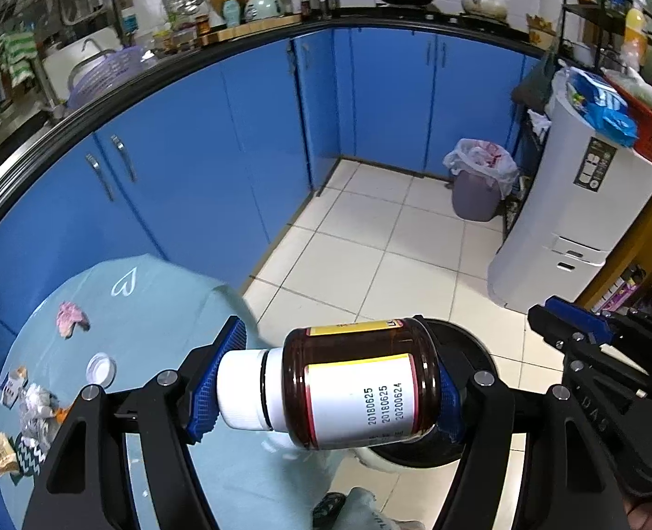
<question>What's the 3D distance the black bin at (475, 349) to the light blue tablecloth at (164, 307)?</question>
<answer>42.6cm.</answer>
<question>What's the 3D distance the brown bottle at (355, 386) to the white lid at (101, 369)?</question>
<answer>30.9cm.</answer>
<question>What's the 3D distance the spot at (247, 29) to the white bag at (463, 158)?</question>
<answer>89.8cm.</answer>
<question>What's the 3D distance the spot at (317, 88) to the spot at (211, 224)?</question>
<answer>72.3cm.</answer>
<question>What's the 3D distance the spot at (398, 232) to the spot at (262, 157)?</question>
<answer>62.1cm.</answer>
